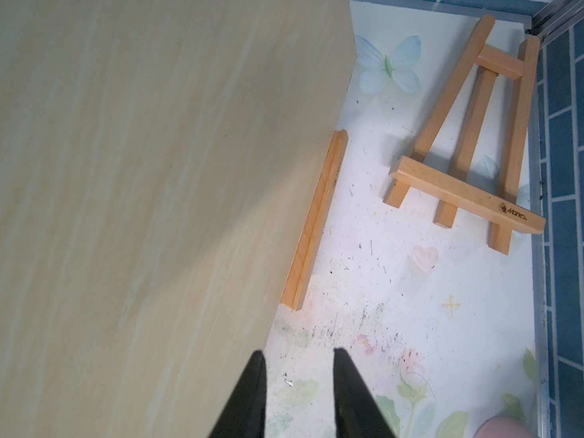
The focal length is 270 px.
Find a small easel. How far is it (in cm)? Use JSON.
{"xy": [457, 194], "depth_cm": 32.5}
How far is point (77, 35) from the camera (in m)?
0.077
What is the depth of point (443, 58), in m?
0.393
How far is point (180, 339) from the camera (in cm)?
14.9
